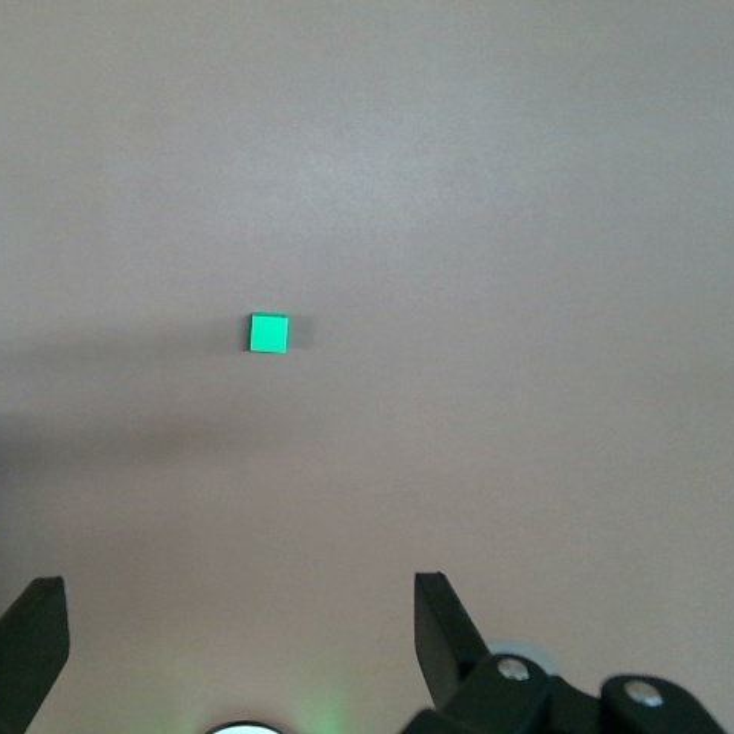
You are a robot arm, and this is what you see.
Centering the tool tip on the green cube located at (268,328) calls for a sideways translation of 0.3 centimeters to the right.
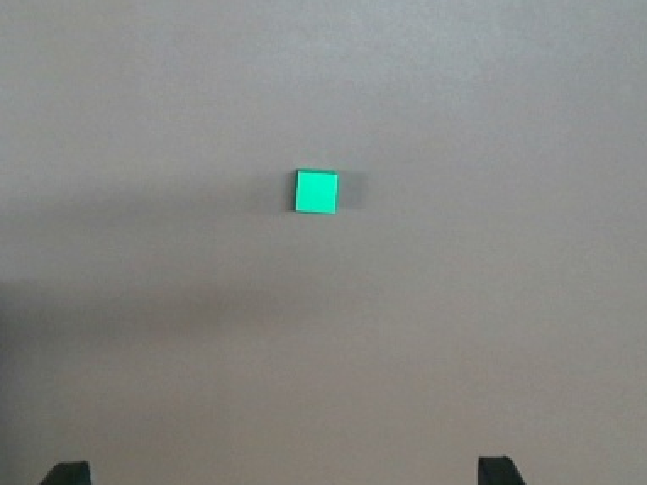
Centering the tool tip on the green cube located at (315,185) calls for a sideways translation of 0.3 centimeters to the right.
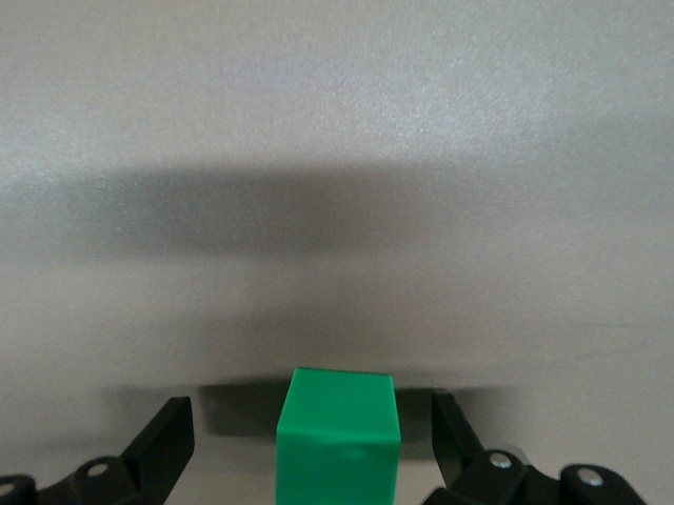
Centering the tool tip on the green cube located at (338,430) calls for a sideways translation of 1.0 centimeters to the right.
